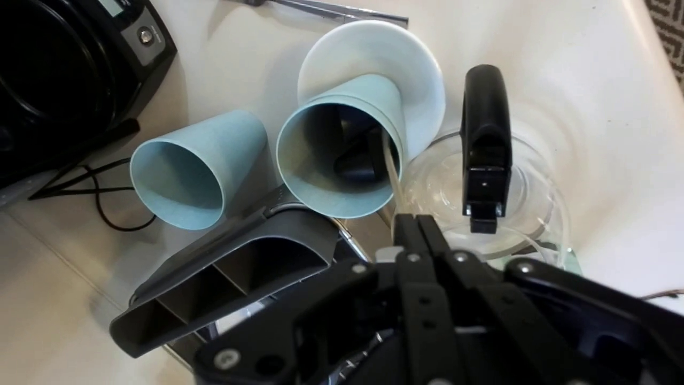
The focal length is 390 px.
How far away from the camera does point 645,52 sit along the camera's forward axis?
12.38 inches

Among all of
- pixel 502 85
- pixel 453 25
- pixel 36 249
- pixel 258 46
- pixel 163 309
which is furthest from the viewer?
pixel 36 249

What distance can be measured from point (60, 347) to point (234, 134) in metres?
0.355

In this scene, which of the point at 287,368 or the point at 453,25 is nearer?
the point at 287,368

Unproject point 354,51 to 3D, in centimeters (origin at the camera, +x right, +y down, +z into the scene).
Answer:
(0.9, -12.8, 34.9)

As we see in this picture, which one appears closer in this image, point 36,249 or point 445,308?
point 445,308

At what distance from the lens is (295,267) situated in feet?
1.124

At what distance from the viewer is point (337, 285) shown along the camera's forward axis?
0.111m

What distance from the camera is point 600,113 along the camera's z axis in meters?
0.344

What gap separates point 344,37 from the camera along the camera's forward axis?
339mm

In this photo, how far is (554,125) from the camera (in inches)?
14.15

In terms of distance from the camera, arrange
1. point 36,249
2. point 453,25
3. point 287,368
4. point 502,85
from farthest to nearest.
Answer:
point 36,249, point 453,25, point 502,85, point 287,368

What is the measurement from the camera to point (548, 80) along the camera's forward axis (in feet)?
1.122

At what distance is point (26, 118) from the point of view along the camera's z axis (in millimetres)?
427

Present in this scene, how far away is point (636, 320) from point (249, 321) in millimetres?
95

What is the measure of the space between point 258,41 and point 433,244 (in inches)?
12.79

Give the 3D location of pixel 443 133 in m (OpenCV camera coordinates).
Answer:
(0.097, -0.059, 0.382)

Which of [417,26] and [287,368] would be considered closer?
[287,368]

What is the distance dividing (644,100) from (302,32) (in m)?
0.306

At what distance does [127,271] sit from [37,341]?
11.9cm

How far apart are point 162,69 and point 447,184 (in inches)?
12.71

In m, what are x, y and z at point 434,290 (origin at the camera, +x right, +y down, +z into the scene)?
(0.023, 0.025, 0.101)

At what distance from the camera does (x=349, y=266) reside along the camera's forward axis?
11.9 cm
